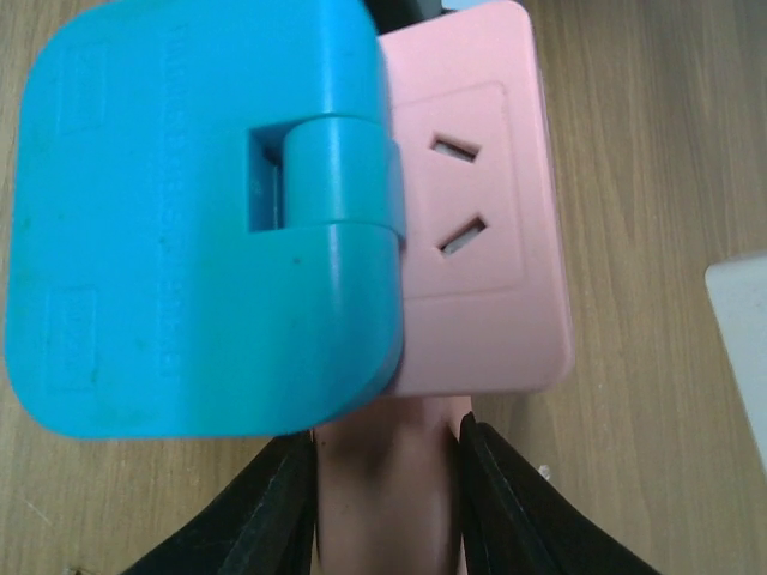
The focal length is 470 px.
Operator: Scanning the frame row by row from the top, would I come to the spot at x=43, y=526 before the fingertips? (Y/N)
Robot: N
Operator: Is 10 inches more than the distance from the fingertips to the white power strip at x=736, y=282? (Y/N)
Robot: Y
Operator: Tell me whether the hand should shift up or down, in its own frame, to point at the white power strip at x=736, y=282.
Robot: down
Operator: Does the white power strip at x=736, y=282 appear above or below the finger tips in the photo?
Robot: above
